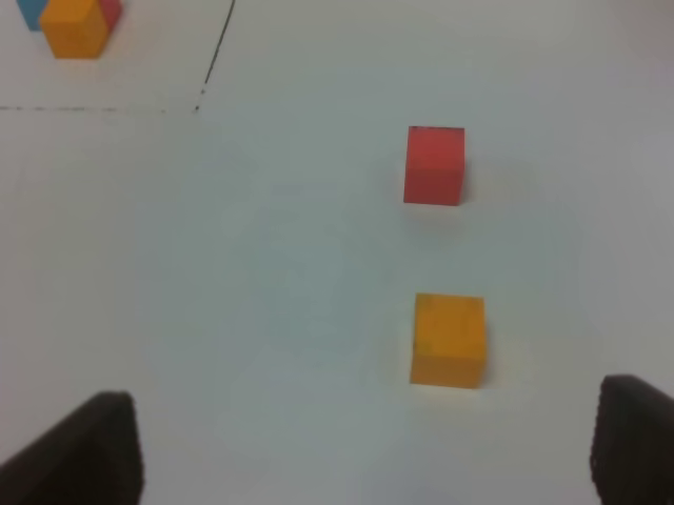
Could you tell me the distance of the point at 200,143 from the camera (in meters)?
0.508

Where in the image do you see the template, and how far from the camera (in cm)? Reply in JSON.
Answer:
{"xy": [158, 63], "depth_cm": 57.1}

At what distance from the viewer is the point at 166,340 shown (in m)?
0.396

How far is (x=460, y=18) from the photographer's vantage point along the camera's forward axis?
0.618 m

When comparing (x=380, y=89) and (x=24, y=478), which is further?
(x=380, y=89)

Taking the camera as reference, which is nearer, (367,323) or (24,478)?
(24,478)

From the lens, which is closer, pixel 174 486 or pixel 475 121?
pixel 174 486

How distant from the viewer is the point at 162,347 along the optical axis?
0.392 metres

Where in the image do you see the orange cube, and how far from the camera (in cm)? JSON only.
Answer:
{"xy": [450, 339], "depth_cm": 35.7}

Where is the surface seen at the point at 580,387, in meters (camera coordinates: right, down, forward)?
(0.141, 0.078, 0.377)

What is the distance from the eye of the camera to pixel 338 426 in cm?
36.1

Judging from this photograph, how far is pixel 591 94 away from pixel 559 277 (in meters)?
0.204

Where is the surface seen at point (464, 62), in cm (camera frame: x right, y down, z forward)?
(11.2, -17.0, 57.4)

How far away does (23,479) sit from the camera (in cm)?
8.7

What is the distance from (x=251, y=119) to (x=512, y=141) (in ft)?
0.690

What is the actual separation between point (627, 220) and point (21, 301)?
0.413m

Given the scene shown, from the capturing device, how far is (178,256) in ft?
1.433

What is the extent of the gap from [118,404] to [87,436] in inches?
0.46

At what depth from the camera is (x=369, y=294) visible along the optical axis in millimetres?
418

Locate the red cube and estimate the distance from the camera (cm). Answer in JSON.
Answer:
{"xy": [434, 164], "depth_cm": 43.9}
